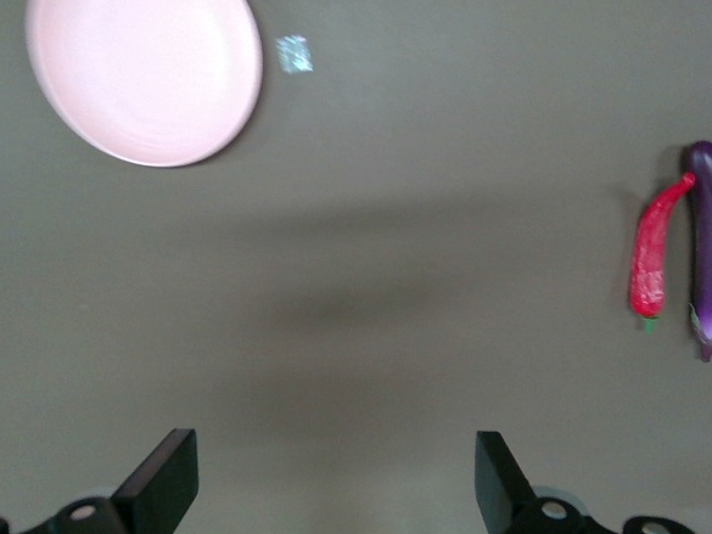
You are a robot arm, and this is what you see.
Give the 3D distance separating the spot at (606,374) and the spot at (458,439).
Answer: 7.5 inches
Let me know the depth of the pink plate seen at (143,62).
Answer: 17.4 inches
Which has the larger depth value, the spot at (606,374) or the spot at (220,151)?
Answer: The spot at (606,374)
What's the straight distance from the spot at (79,186) over to the pink plate seen at (143,62)?
Answer: 5.6 inches
How far back from the lens is the spot at (694,433)?
Answer: 22.2 inches
